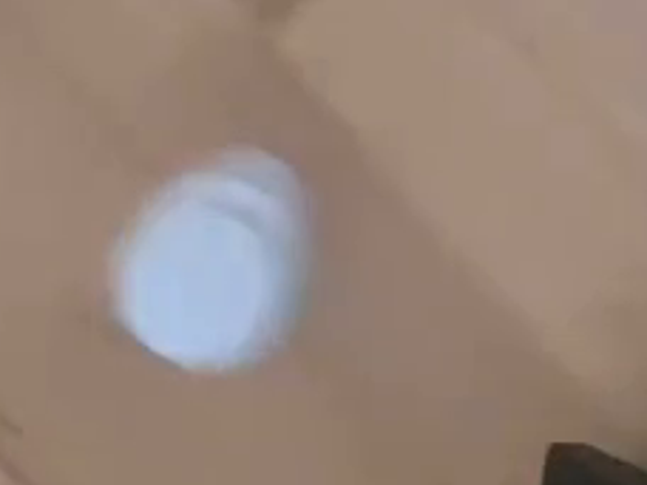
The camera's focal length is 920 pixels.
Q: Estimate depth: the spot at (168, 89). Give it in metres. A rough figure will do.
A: 0.26 metres
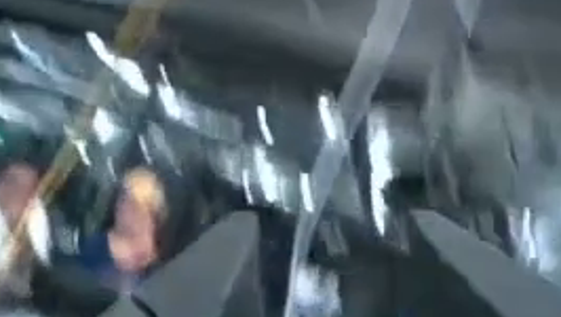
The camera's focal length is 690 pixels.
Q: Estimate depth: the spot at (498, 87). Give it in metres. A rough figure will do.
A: 2.02 metres
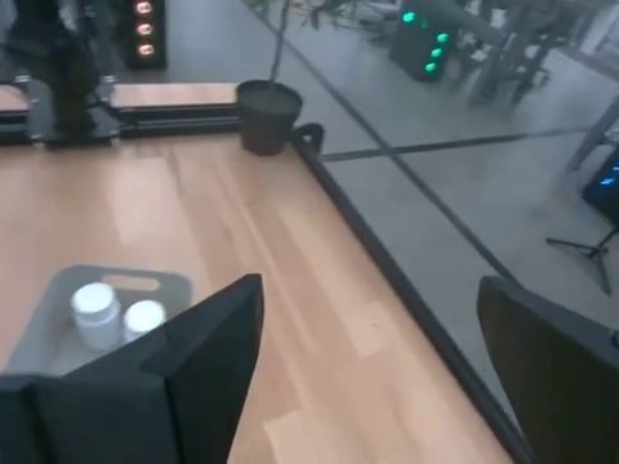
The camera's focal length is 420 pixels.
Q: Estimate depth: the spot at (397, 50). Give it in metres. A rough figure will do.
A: 3.74 metres
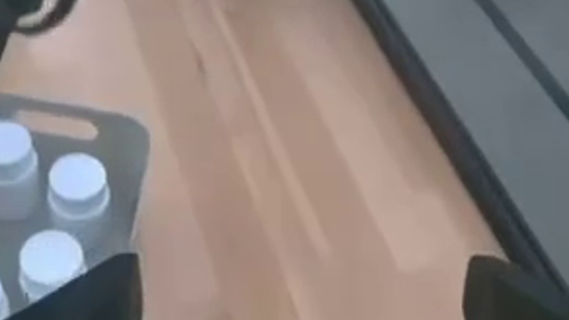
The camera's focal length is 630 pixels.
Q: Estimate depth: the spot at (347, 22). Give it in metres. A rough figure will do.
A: 0.68 metres
